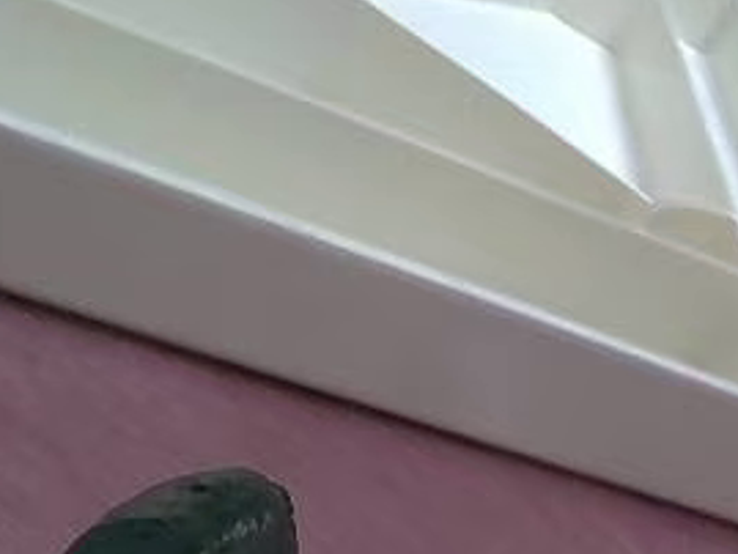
the surface at (418, 514) z-depth	20cm
far object the surface at (591, 357) vs the surface at (533, 464)	the surface at (533, 464)
sensor-to-surface at (97, 440) distance	18cm
depth offset the surface at (572, 69) relative to the surface at (673, 547)	19cm
distance camera to the surface at (322, 445)	20cm
